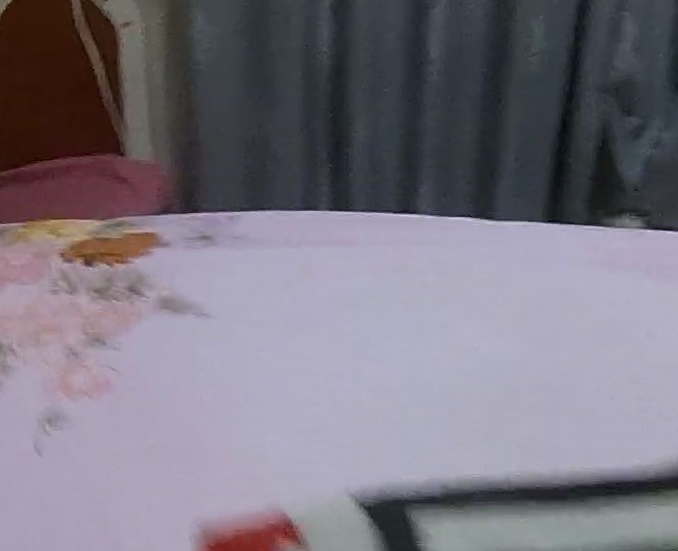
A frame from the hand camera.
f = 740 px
Of the spot at x=639, y=412 and the spot at x=525, y=96, the one sitting further away is the spot at x=525, y=96.
Straight-line distance, the spot at x=562, y=65 to the spot at x=525, y=96: 0.3 feet.
Measured from the camera, the spot at x=92, y=189 is 4.5 feet away.
The direct distance between the spot at x=639, y=412 and the spot at x=668, y=106 works out to 4.1 feet.
Looking through the camera, the spot at x=562, y=65 is about 4.5 feet away.
The z-distance from the camera to the spot at x=101, y=122 is 4.7 feet.
